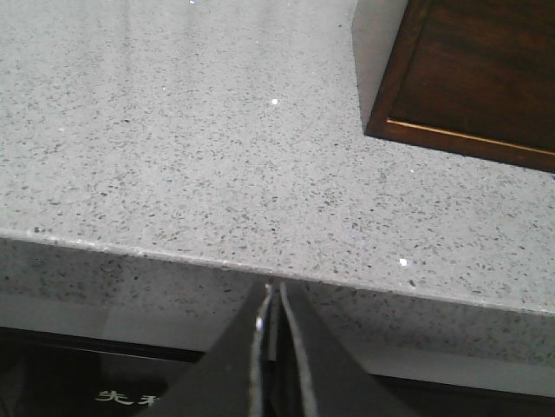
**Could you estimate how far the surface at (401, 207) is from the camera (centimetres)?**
23.0

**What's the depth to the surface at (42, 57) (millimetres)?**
310

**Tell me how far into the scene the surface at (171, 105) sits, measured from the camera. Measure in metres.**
0.282

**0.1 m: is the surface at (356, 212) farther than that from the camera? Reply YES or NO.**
YES

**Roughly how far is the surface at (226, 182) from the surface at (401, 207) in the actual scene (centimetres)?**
9.4

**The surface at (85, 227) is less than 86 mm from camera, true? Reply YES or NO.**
NO

